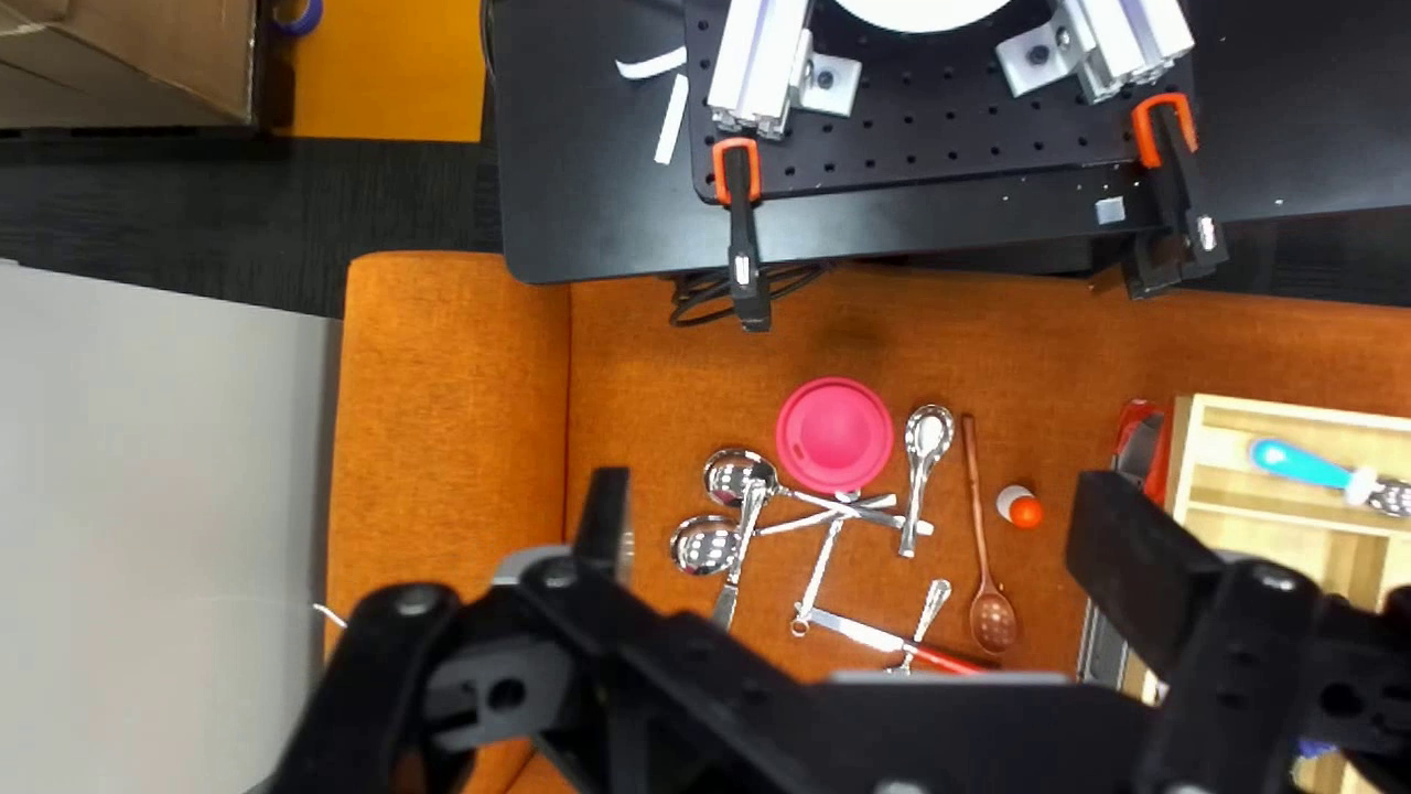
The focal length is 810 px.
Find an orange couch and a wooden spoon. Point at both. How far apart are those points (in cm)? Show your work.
Orange couch: pixel (521, 384), depth ≈ 81.1 cm
Wooden spoon: pixel (992, 610), depth ≈ 79.1 cm
Gap in the image plane ≈ 51.5 cm
Depth gap = 81.1 − 79.1 = 2.0 cm
Distance = √(gap in the image plane² + depth gap²) = √(51.5² + 2.0²) = 51.5 cm
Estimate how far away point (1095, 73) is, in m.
0.48
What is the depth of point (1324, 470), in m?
0.62
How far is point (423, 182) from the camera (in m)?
1.43
